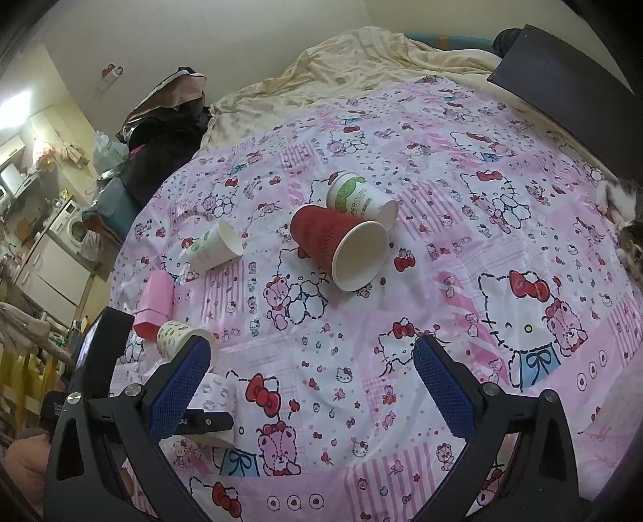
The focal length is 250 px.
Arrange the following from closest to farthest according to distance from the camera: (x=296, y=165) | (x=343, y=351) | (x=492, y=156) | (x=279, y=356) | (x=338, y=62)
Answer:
(x=343, y=351)
(x=279, y=356)
(x=492, y=156)
(x=296, y=165)
(x=338, y=62)

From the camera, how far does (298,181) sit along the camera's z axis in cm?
48.4

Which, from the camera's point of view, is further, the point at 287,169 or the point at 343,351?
the point at 287,169

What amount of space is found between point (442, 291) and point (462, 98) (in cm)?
64.8

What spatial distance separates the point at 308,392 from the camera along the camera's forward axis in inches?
9.32

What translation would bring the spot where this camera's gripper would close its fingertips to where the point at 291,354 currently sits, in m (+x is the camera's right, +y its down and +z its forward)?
(-0.024, 0.066, 0.146)

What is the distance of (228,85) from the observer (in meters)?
1.215

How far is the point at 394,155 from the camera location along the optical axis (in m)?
0.420

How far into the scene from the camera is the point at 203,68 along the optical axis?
1079 millimetres

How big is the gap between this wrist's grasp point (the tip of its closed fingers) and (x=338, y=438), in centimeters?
14.4

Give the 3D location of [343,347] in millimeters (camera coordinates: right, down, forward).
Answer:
(35, 89, 259)

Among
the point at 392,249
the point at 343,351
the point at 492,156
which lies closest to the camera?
the point at 343,351

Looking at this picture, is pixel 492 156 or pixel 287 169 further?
pixel 287 169

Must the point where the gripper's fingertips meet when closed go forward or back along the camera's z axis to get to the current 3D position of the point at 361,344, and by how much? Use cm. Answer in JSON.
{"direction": "forward", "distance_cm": 12.6}

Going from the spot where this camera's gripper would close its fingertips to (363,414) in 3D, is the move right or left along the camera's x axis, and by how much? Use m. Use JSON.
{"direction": "right", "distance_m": 0.049}

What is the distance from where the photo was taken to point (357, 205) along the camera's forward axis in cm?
30.6

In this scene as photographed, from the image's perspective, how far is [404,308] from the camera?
0.260m

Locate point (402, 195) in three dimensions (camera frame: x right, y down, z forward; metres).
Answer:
(0.137, -0.107, 0.343)

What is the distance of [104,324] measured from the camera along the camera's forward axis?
0.423 ft

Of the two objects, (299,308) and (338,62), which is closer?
(299,308)

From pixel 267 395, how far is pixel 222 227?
26.4 centimetres

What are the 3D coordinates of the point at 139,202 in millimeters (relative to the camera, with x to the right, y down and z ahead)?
(-522, -195, 605)

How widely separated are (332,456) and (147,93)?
1894 mm

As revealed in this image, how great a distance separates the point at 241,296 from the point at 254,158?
44.5 centimetres

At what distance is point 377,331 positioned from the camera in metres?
0.259

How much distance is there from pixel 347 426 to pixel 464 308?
6.60 inches

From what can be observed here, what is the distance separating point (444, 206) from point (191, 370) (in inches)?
13.63
